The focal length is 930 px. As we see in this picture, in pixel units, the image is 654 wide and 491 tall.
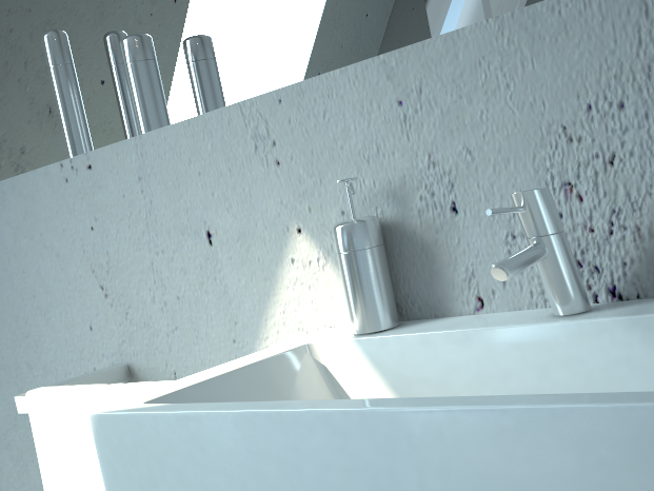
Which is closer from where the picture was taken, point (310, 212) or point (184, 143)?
point (310, 212)

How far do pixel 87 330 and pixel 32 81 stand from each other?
20.7 inches

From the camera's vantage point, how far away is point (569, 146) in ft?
3.35

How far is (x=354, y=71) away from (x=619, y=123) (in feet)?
1.17

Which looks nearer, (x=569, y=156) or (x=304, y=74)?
(x=569, y=156)

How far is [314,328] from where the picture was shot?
1.31 metres

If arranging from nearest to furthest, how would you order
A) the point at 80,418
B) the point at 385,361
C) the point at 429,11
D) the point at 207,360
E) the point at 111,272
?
the point at 385,361 < the point at 429,11 < the point at 80,418 < the point at 207,360 < the point at 111,272

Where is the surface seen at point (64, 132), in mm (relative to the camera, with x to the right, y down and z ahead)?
(-458, -197, 1660)

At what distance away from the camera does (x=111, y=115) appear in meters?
1.71

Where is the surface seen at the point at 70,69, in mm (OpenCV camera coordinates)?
(-447, -306, 1659)

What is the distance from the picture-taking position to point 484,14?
47.0 inches

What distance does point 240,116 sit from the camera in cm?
133

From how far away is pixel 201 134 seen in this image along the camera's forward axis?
54.8 inches

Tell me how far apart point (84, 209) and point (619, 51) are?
97 cm

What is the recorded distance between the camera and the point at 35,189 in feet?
5.55

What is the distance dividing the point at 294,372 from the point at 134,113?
70cm

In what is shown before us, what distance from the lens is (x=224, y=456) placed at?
857mm

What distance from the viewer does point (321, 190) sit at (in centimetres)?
126

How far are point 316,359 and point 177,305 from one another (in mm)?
372

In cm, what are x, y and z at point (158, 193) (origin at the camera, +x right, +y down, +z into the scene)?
(-26, -8, 148)

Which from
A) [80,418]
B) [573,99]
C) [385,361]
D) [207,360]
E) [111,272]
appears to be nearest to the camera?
[573,99]

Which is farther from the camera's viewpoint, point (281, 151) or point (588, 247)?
point (281, 151)

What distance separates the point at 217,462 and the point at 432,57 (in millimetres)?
542
